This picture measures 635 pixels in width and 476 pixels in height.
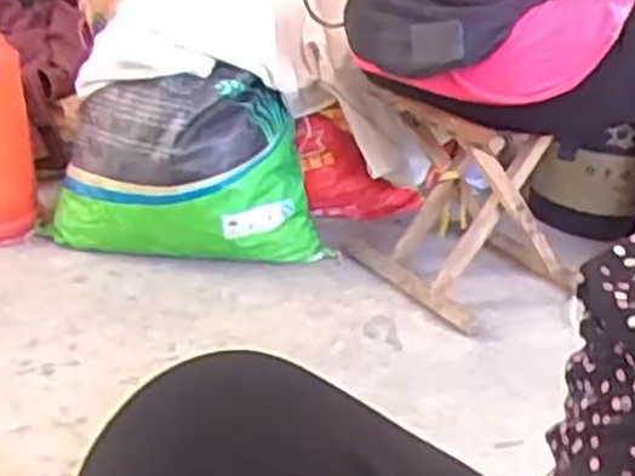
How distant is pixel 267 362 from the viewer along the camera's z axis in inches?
14.41

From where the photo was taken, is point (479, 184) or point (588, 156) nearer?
point (588, 156)

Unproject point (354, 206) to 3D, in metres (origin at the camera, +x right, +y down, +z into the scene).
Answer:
(0.064, -0.054, 1.561)

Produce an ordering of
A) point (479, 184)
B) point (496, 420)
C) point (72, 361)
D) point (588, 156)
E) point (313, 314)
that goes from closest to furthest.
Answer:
point (496, 420) → point (72, 361) → point (313, 314) → point (588, 156) → point (479, 184)

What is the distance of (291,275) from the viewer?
1390mm

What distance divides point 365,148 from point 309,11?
8.96 inches

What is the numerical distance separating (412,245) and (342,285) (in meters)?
0.123

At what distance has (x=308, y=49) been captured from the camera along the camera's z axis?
1.362 meters

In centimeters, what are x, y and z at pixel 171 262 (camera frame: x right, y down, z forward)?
(-21.9, 3.7, 139.1)

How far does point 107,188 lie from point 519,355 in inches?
25.16

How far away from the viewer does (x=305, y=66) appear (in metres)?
1.379

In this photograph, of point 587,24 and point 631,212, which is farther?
point 631,212

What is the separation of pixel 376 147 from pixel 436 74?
0.334m

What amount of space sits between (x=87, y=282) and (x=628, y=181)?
0.866 m

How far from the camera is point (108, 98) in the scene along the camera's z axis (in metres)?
1.356

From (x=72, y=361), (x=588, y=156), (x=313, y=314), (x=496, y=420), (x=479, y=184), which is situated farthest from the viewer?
(x=479, y=184)

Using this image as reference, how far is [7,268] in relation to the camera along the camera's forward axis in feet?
4.534

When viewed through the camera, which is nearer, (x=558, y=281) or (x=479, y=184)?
(x=558, y=281)

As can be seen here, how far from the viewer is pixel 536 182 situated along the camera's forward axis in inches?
56.53

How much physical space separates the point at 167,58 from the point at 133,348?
0.406 m

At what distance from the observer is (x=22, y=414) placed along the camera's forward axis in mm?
1076

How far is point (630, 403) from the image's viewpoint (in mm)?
243

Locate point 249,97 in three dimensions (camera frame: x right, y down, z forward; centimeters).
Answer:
(-10.1, -20.8, 136.3)
